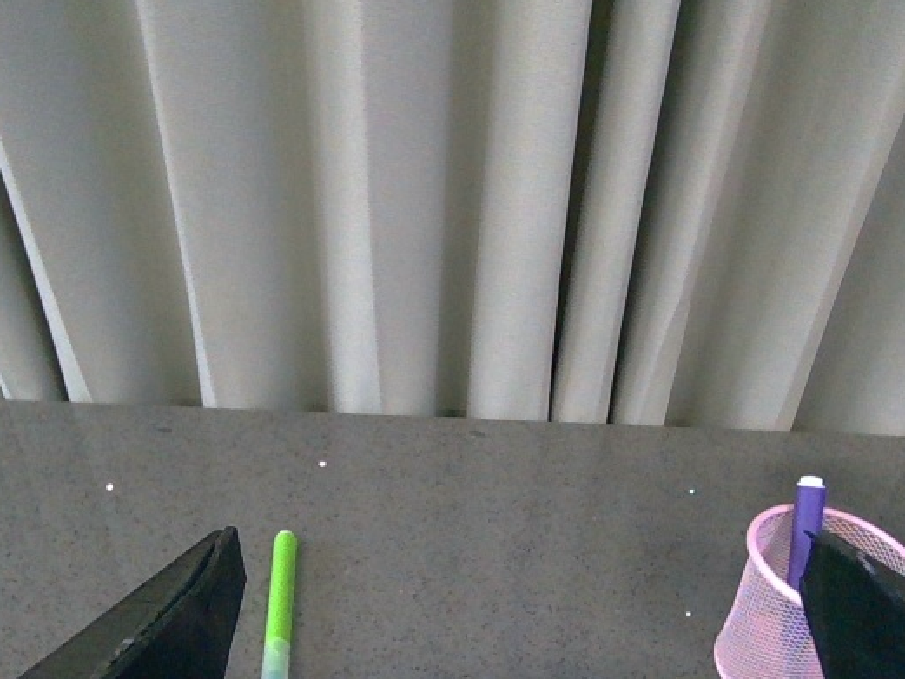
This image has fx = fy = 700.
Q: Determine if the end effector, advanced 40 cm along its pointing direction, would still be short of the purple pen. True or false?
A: False
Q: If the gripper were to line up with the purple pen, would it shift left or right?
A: Right
